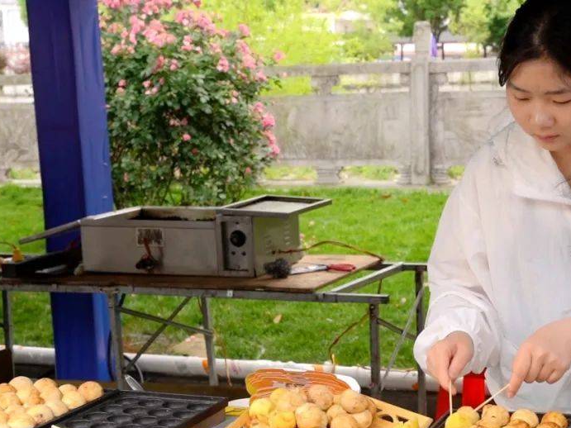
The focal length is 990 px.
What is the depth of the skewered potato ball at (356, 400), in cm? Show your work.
Edges: (339, 402), (370, 403)
Actual size ≈ 7.2 cm
Size in pixels = sqrt((370 - 339)^2 + (403 - 402)^2) = 31 px
Depth = focal length * actual size / size in pixels = 990 * 7.2 / 31 = 229.9 cm
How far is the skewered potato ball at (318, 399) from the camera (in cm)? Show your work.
Edges: (307, 387), (332, 403)
Actual size ≈ 7.2 cm
Size in pixels = sqrt((332 - 307)^2 + (403 - 387)^2) = 30 px
Depth = focal length * actual size / size in pixels = 990 * 7.2 / 30 = 237.6 cm
